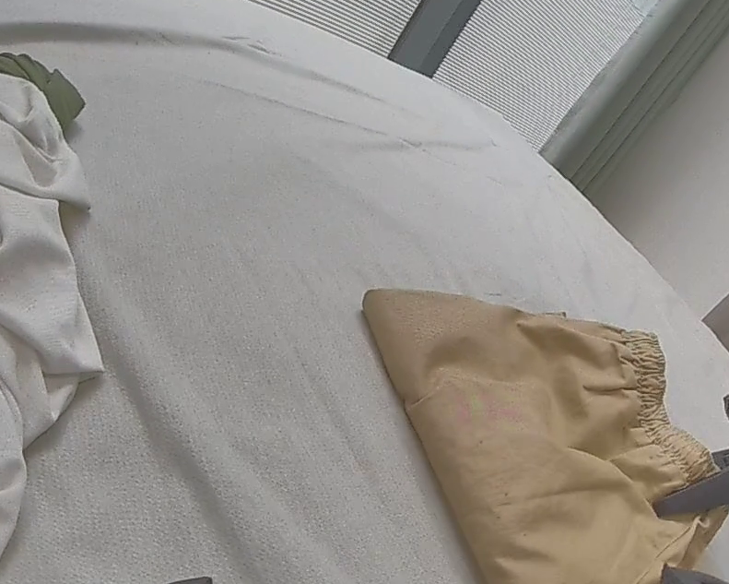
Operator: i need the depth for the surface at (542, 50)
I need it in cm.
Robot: 150.3
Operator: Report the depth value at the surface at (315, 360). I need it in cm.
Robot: 27.9
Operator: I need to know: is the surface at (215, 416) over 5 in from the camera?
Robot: Yep.
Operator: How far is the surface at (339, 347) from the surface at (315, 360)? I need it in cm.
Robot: 2.3
